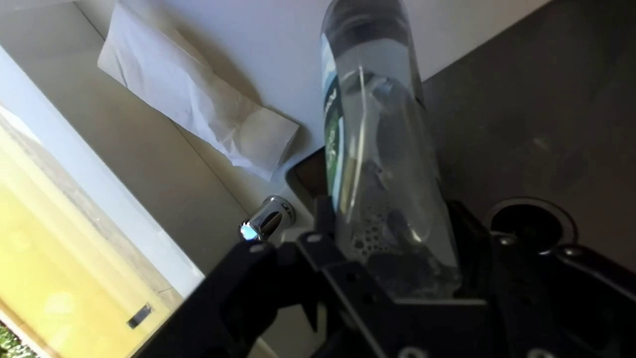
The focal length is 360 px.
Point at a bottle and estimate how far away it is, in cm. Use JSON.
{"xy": [394, 230], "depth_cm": 14.5}
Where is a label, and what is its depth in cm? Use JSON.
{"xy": [334, 110], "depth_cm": 17.4}
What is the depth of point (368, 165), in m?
0.15
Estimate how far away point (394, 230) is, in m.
0.14
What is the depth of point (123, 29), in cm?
37.6
